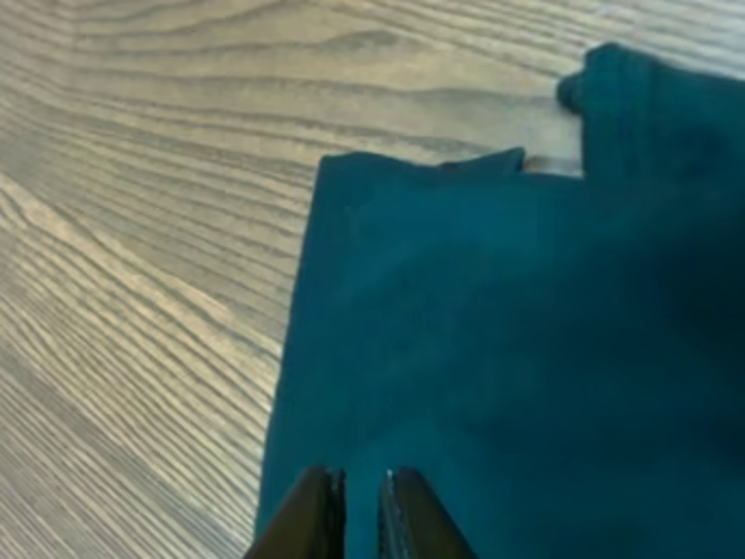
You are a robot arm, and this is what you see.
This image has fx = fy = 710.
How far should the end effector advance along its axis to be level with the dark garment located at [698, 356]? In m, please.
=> 0.082
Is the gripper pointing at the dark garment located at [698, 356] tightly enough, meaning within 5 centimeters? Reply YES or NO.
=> NO
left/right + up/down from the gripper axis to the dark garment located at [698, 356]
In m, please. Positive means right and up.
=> (0.087, -0.030)
